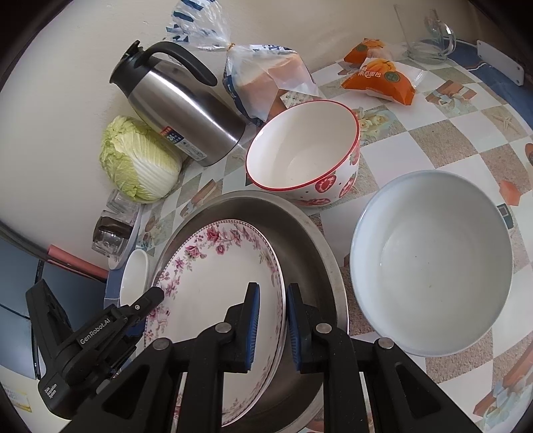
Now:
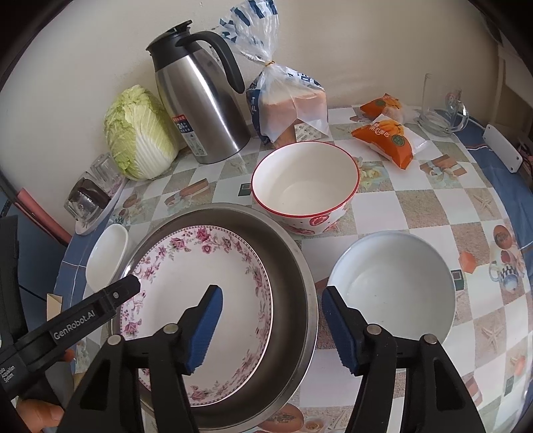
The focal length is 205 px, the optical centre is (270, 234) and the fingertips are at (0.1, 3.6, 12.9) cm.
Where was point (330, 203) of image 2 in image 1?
[332, 161]
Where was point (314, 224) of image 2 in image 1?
[324, 190]
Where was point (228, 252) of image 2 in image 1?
[239, 245]
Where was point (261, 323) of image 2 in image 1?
[279, 318]
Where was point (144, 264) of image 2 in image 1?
[164, 280]
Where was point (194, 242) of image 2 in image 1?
[207, 246]
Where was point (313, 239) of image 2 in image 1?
[332, 208]
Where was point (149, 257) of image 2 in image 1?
[168, 273]
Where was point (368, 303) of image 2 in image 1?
[409, 267]
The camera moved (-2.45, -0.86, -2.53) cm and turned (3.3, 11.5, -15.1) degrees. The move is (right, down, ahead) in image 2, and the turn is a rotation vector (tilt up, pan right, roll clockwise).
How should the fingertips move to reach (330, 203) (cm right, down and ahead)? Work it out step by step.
Match in image 1: (332, 161)
Lens distortion: too large to triangulate
Depth by eye ≈ 24.4 cm
Right of the camera ≈ 7.4 cm
Down from the camera ≈ -3.9 cm
Offset = (right, down, depth) - fingertips = (7.4, -3.9, 24.4) - (0.1, 3.6, 12.9) = (7.3, -7.5, 11.5) cm
If I closed now, would that point be between the fingertips? no
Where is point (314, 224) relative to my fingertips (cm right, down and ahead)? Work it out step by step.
Match in image 1: (324, 190)
Lens distortion: small
Corrected for the turn = (324, 190) rotated by (-3.3, -11.5, 15.1) degrees = (289, 213)
Disparity in x = 289 - 314 = -25 px
Pixels from centre = 289 - 270 = 19 px
Depth = (focal length · move right - pixels from centre · move ahead) / disparity = (205 · (-2.45) - 19 · (-2.53)) / (-25) = (-502.25 - (-48.07)) / (-25) = -454.18 / (-25) = 18.2 cm
Right of the camera ≈ 4.1 cm
Down from the camera ≈ -0.9 cm
Offset = (right, down, depth) - fingertips = (4.1, -0.9, 18.2) - (0.1, 3.6, 12.9) = (4.0, -4.5, 5.3) cm
If I closed now, would that point be between the fingertips? no
